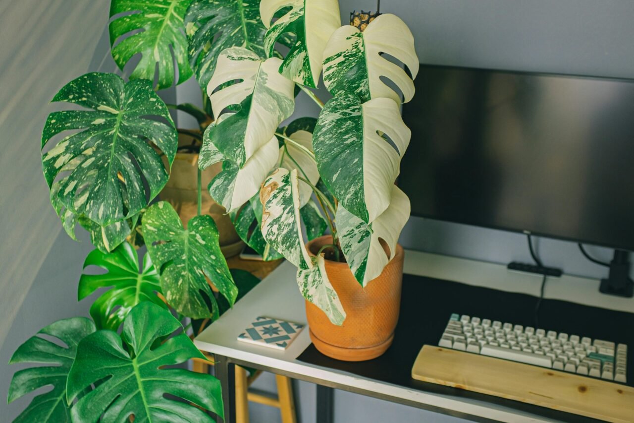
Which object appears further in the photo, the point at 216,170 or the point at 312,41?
the point at 216,170

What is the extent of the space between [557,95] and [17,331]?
1.26m

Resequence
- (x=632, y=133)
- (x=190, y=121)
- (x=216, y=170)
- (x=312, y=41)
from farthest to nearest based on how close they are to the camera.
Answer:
1. (x=190, y=121)
2. (x=216, y=170)
3. (x=632, y=133)
4. (x=312, y=41)

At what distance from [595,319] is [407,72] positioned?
685 mm

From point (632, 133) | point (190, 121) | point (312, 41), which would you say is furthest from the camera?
point (190, 121)

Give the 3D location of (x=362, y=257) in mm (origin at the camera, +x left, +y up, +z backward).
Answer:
(-72, -72, -1016)

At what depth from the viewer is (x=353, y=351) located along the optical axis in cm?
120

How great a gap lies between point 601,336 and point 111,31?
120 centimetres

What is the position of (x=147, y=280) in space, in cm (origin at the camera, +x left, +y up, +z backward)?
(38, -15, -143)

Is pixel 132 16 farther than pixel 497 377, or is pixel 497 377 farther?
pixel 132 16

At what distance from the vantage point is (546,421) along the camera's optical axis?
3.47ft

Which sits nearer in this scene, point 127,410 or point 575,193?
point 127,410

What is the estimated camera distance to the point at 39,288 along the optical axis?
4.74 ft

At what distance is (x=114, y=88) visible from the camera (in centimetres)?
128

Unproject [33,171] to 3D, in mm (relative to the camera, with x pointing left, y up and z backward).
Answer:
(613, 87, -1380)

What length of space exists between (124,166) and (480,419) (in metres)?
0.80

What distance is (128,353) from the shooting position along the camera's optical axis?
1201mm

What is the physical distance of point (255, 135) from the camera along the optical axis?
1062mm

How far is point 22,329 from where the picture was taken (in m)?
1.41

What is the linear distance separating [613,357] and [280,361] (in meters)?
0.63

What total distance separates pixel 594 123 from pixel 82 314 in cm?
128

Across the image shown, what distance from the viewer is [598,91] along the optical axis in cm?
130

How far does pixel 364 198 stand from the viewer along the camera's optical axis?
3.06 ft
